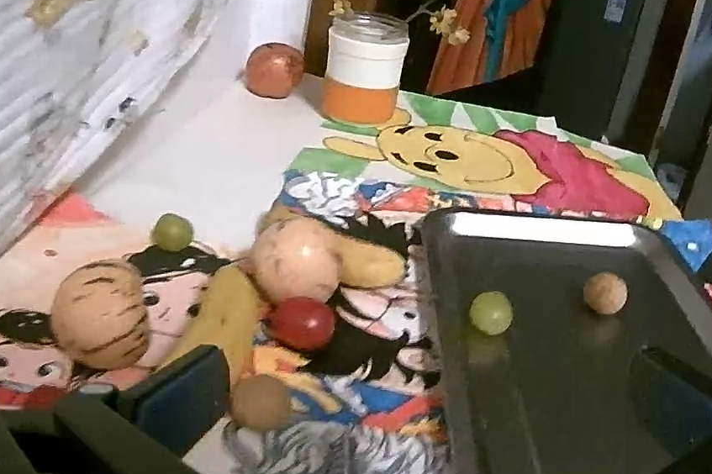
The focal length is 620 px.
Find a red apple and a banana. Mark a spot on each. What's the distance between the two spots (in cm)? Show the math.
Red apple: pixel (274, 69), depth ≈ 65.3 cm
Banana: pixel (221, 319), depth ≈ 28.5 cm
Difference in the image plane ≈ 21.1 cm
Depth difference = 65.3 − 28.5 = 36.8 cm
Total distance = √(difference in the image plane² + depth difference²) = √(21.1² + 36.8²) = 42.4 cm
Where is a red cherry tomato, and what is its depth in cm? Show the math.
Pixel: (303, 322)
Opposite edges: (266, 315), (333, 332)
Size in pixels = √((333 − 266)² + (332 − 315)²) = 69 px
True size ≈ 3.7 cm
Distance = focal length × true size ÷ size in pixels = 620 × 3.7 ÷ 69 = 33.2 cm
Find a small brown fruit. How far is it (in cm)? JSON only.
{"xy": [260, 402], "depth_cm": 26.0}
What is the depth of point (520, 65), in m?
1.482
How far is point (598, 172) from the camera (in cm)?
67.1
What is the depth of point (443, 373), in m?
0.315
